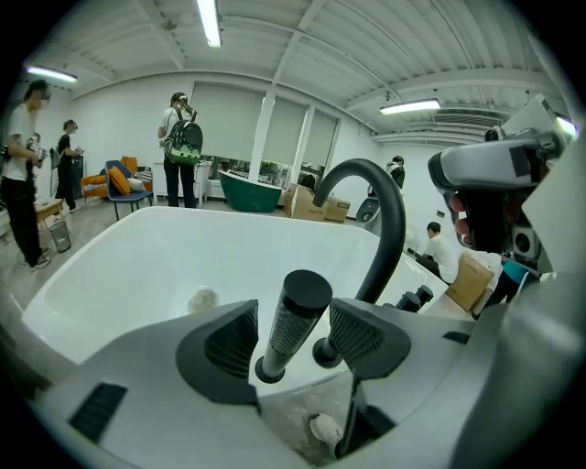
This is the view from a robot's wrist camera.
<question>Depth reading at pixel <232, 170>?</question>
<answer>2.67 m.</answer>
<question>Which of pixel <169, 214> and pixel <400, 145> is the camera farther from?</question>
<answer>Pixel <400, 145>.</answer>
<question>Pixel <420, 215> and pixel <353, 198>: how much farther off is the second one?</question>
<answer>1.35 m.</answer>
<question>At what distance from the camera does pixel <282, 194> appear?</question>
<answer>2.91 m.</answer>
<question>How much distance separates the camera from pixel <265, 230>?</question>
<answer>0.79 m.</answer>
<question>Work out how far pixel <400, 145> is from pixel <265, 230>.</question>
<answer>4.11 m.</answer>
